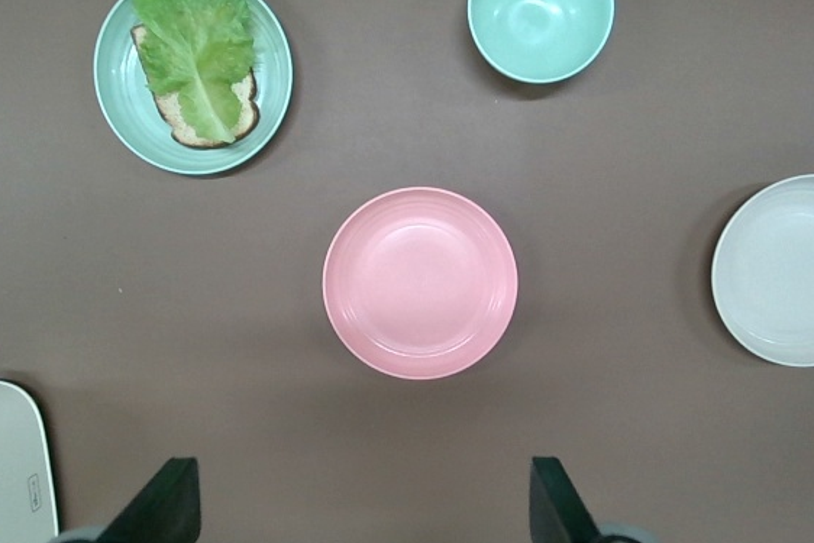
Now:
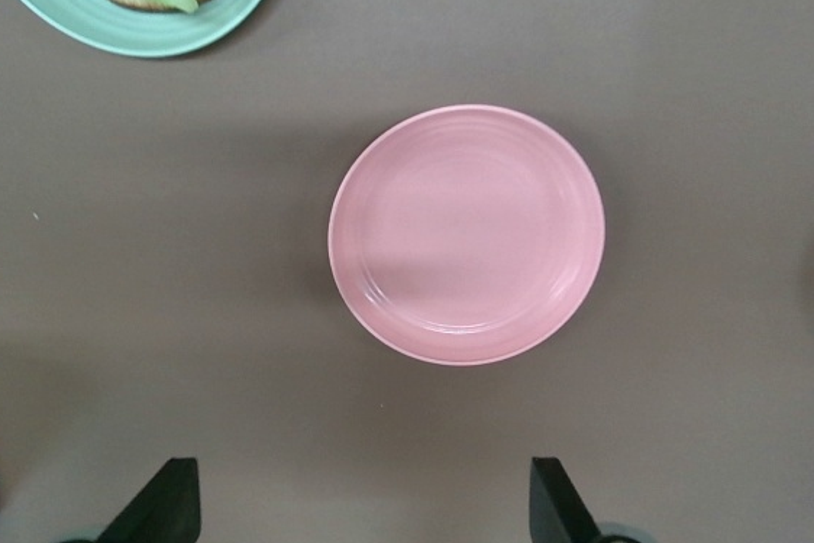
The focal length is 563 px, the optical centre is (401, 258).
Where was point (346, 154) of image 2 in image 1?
[334, 230]
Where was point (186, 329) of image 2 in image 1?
[222, 369]
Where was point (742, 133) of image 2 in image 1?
[605, 194]
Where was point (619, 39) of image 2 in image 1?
[507, 140]
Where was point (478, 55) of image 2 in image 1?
[416, 158]
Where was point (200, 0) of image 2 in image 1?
[236, 137]
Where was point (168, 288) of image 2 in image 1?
[211, 337]
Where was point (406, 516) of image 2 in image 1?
[401, 528]
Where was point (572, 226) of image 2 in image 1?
[495, 267]
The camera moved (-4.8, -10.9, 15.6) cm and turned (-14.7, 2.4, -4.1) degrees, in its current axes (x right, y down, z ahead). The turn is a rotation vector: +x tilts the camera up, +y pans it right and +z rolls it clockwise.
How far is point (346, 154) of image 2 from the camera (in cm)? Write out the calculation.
Match in image 1: (334, 230)
Lens distortion: small
With the camera's turn undone = (334, 230) rotated by (14.7, -2.4, 4.1) degrees = (314, 73)
Shift in y = 73 − 154 = -81 px
Pixels from centre = 73 − 258 = -185 px
Depth = (focal length × move down − pixels from centre × move ahead) / shift = (563 × (-10.9) − (-185) × 15.6) / (-81) = (-6136.7 − (-2886)) / (-81) = -3250.7 / (-81) = 40.1 cm
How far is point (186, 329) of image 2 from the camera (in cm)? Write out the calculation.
Match in image 1: (222, 369)
Lens distortion: small
With the camera's turn undone = (222, 369) rotated by (14.7, -2.4, 4.1) degrees = (196, 210)
Shift in y = 210 − 329 = -119 px
Pixels from centre = 210 − 258 = -48 px
Depth = (focal length × move down − pixels from centre × move ahead) / shift = (563 × (-10.9) − (-48) × 15.6) / (-119) = (-6136.7 − (-748.8)) / (-119) = -5387.9 / (-119) = 45.3 cm
